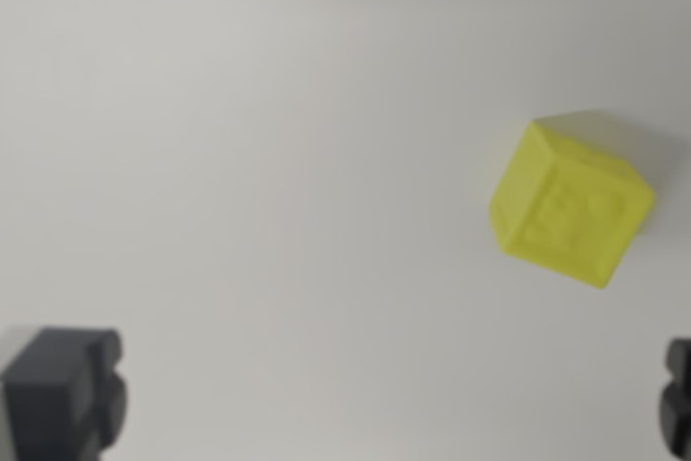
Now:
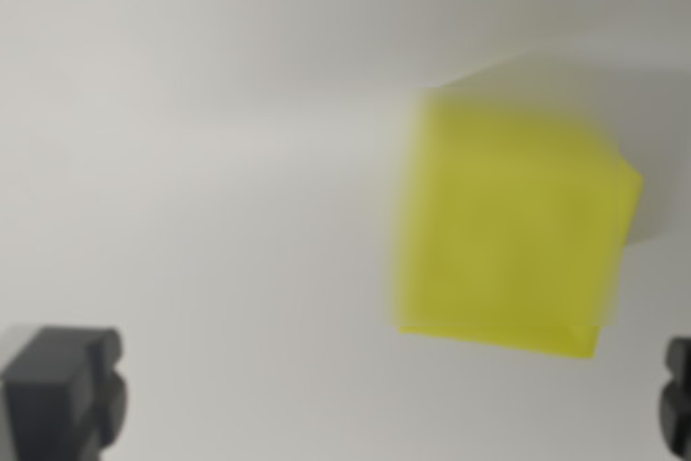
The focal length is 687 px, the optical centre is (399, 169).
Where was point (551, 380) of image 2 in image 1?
[560, 311]
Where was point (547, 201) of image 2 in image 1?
[603, 198]
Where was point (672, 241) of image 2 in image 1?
[654, 240]
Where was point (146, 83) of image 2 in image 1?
[367, 78]
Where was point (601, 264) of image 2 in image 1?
[623, 238]
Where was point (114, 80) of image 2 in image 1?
[349, 72]
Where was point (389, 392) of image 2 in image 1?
[458, 299]
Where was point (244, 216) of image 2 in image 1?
[401, 170]
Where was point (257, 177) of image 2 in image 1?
[416, 148]
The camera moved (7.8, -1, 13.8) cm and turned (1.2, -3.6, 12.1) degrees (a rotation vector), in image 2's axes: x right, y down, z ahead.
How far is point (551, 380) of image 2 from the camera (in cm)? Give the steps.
In image 1: (560, 311)
Lens distortion: small
Without the rotation = (560, 311) rotated by (-1.2, 3.6, -12.1) degrees = (635, 286)
Parallax in y = 286 − 380 = -94 px
Pixels from centre = 286 − 169 = 117 px
Depth = (focal length × move down − pixels from centre × move ahead) ÷ parallax = (687 × (-1) − 117 × 13.8) ÷ (-94) = (-687 − 1614.6) ÷ (-94) = -2301.6 ÷ (-94) = 24.5 cm
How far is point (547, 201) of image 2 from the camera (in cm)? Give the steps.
In image 1: (603, 198)
Lens distortion: small
Without the rotation = (603, 198) rotated by (-1.2, 3.6, -12.1) degrees = (654, 164)
Parallax in x = 654 − 547 = 107 px
Pixels from centre = 654 − 399 = 255 px
Depth = (focal length × move right − pixels from centre × move ahead) ÷ parallax = (687 × 7.8 − 255 × 13.8) ÷ 107 = (5358.6 − 3519) ÷ 107 = 1839.6 ÷ 107 = 17.2 cm
